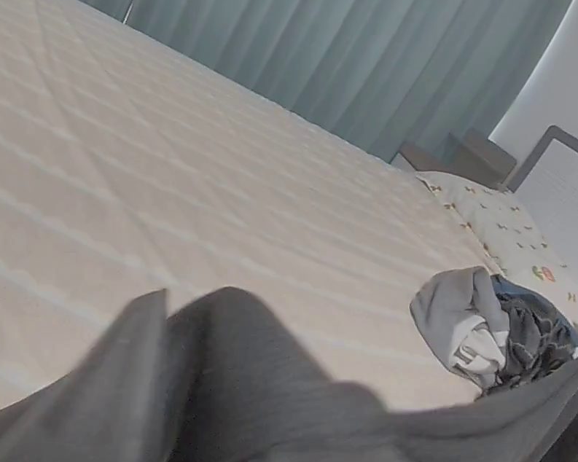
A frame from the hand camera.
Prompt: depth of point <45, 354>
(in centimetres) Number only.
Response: 24.4

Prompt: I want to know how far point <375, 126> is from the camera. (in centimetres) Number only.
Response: 164.6

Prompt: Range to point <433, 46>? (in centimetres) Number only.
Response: 145.5

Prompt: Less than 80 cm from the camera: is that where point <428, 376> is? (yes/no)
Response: Yes.

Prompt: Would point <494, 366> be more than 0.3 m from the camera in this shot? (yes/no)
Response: Yes.

